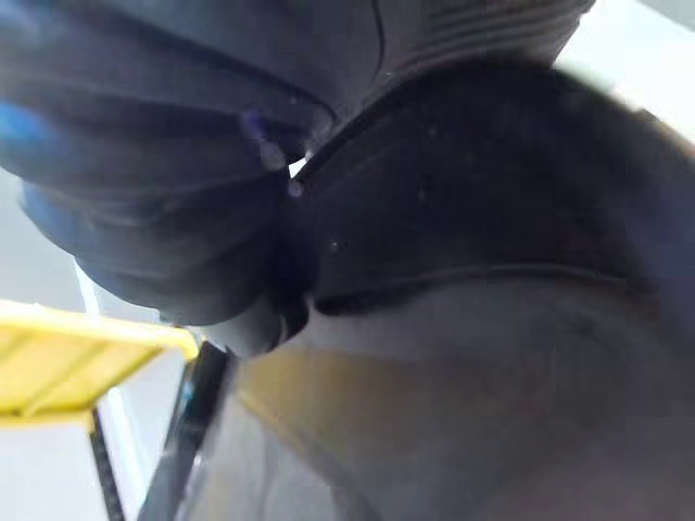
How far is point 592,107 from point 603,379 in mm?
51

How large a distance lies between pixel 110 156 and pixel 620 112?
0.08 m

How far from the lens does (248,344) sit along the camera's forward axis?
0.235ft

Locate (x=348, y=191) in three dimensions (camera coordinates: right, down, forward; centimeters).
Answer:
(0.2, -2.0, 7.9)

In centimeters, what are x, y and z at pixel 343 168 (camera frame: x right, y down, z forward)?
(0.1, -2.5, 7.8)

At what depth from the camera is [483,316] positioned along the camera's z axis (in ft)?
0.22

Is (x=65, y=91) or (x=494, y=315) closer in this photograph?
(x=65, y=91)

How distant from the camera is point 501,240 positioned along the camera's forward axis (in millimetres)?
68

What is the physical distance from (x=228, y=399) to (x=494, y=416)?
0.07 meters

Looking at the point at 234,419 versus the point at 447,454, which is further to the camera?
the point at 234,419

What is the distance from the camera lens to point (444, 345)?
70mm

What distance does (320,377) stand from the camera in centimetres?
8.3

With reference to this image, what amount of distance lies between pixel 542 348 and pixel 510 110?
5.0cm

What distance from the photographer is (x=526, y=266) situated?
6.6cm

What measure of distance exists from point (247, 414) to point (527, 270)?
8.0cm

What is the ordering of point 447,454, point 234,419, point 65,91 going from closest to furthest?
point 65,91 < point 447,454 < point 234,419

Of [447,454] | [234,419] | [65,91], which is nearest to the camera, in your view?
[65,91]

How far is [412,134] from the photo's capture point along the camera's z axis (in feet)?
0.25

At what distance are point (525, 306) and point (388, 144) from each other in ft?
0.15

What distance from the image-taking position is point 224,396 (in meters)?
0.10

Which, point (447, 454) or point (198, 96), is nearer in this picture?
point (198, 96)

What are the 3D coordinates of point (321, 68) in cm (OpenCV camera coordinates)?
(-0.2, -2.7, 4.3)

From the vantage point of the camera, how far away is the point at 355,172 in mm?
78
